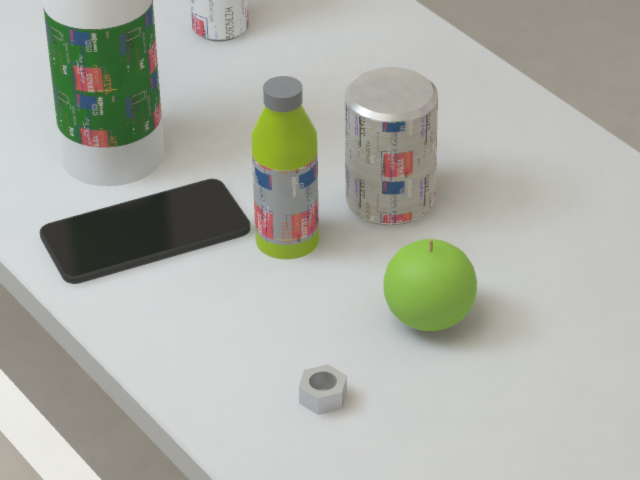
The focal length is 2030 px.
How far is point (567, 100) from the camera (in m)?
2.85
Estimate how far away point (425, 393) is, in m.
1.49
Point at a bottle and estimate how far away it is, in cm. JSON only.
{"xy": [285, 173], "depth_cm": 156.1}
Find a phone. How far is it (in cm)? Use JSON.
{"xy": [143, 230], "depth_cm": 163.3}
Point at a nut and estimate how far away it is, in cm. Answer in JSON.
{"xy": [323, 381], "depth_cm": 149.1}
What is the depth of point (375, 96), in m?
1.60
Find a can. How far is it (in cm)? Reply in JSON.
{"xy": [390, 145], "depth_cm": 159.3}
